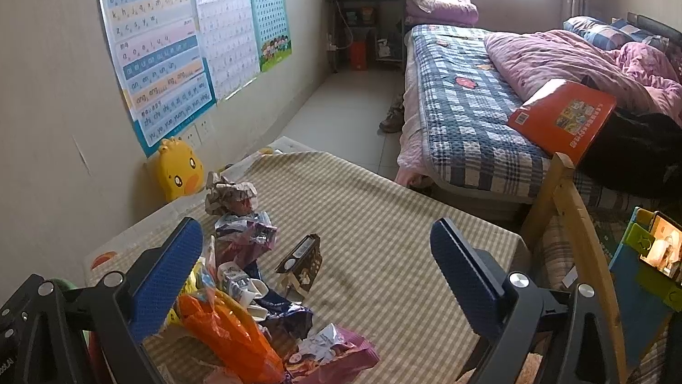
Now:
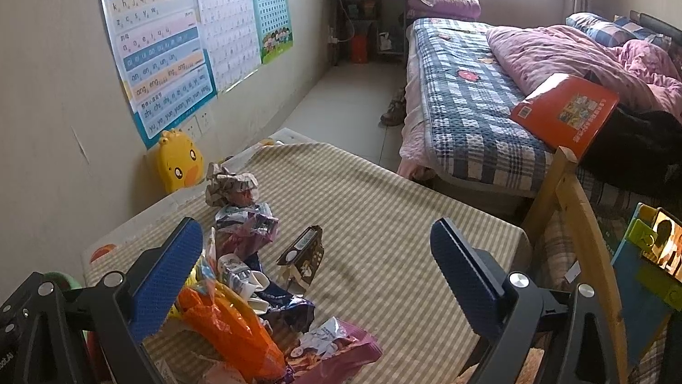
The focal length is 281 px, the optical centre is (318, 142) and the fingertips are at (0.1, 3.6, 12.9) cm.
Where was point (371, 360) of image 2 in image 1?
[369, 366]
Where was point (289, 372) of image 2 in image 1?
[288, 378]
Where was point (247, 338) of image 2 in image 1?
[246, 344]
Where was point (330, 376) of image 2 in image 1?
[328, 382]
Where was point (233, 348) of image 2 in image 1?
[232, 353]
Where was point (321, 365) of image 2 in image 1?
[319, 371]
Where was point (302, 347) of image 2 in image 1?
[300, 353]
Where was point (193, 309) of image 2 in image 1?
[194, 316]
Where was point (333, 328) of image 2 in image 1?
[331, 334]
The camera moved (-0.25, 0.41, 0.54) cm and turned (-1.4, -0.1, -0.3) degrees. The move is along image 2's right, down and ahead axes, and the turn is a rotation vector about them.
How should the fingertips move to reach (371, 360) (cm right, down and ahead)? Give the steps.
Match in image 1: (369, 366)
Lens distortion: too large to triangulate
Estimated depth ≈ 20.3 cm
Right of the camera ≈ 5.0 cm
Down from the camera ≈ 20.6 cm
Offset = (right, down, depth) - fingertips = (5.0, 20.6, 20.3) - (0.1, 3.6, 12.9) = (4.9, 17.0, 7.4) cm
If I closed now, would that point be between the fingertips? no
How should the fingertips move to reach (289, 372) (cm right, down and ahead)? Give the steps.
Match in image 1: (288, 378)
Lens distortion: too large to triangulate
Estimated depth ≈ 18.9 cm
Right of the camera ≈ -2.6 cm
Down from the camera ≈ 20.7 cm
Offset = (right, down, depth) - fingertips = (-2.6, 20.7, 18.9) - (0.1, 3.6, 12.9) = (-2.7, 17.1, 6.0) cm
If I closed now, would that point be between the fingertips? no
